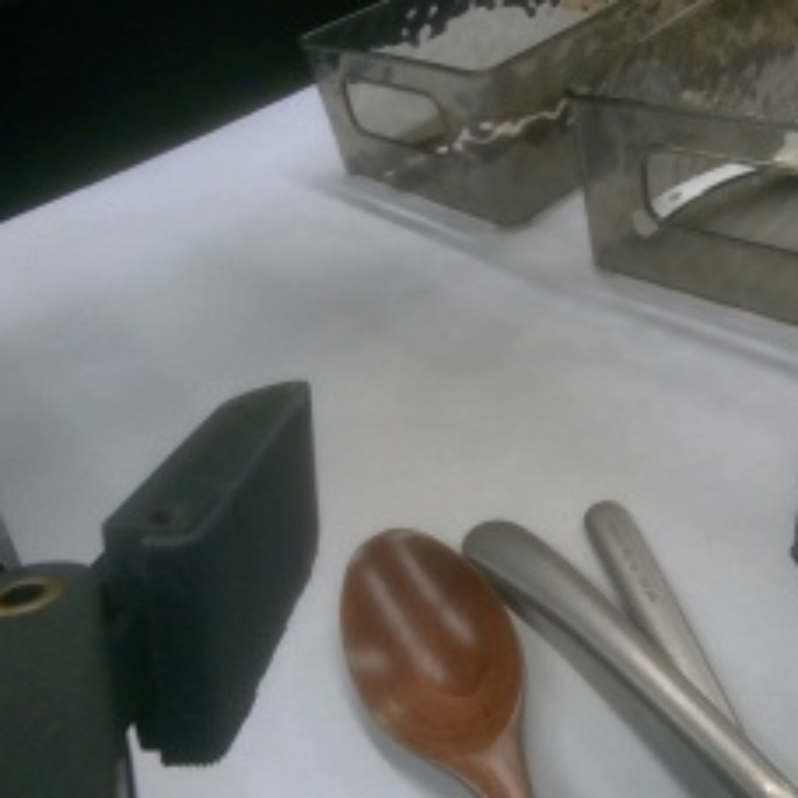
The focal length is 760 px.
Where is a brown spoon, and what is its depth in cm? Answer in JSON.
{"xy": [439, 652], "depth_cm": 18.1}
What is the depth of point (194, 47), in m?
1.097
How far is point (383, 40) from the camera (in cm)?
43.8
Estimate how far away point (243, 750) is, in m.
0.193
